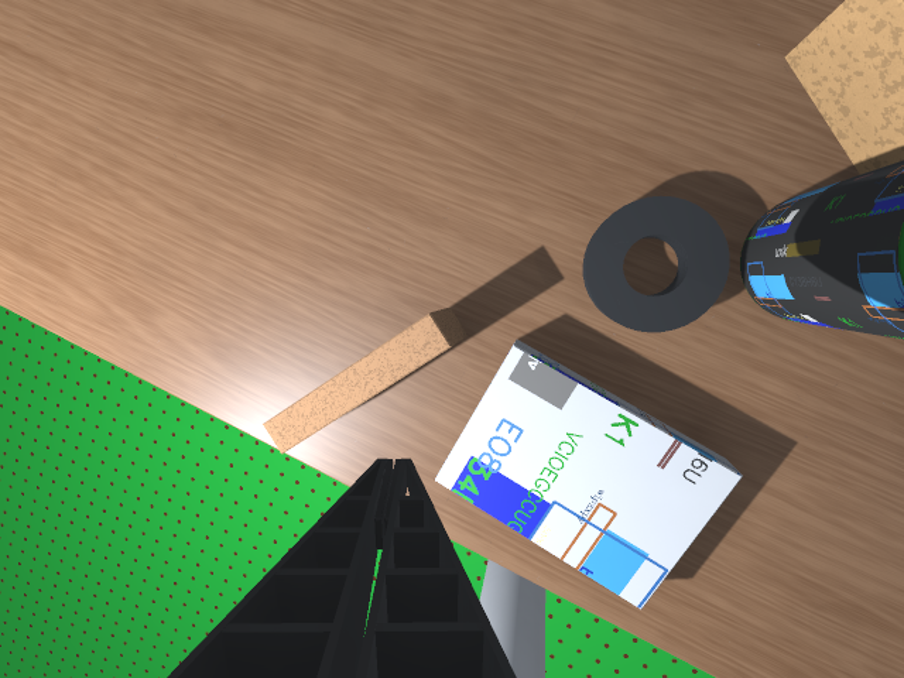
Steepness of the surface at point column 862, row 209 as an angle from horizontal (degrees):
90°
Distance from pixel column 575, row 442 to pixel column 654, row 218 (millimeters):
126 mm
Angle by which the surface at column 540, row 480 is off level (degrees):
0°
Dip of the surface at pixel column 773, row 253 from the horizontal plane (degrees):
90°
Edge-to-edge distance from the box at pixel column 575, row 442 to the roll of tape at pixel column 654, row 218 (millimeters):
37 mm
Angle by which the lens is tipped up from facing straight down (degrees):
14°
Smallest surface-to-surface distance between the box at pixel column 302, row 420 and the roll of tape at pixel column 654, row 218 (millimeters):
75 mm
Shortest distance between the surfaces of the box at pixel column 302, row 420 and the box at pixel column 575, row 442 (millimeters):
27 mm
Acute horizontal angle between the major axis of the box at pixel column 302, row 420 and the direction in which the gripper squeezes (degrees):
34°
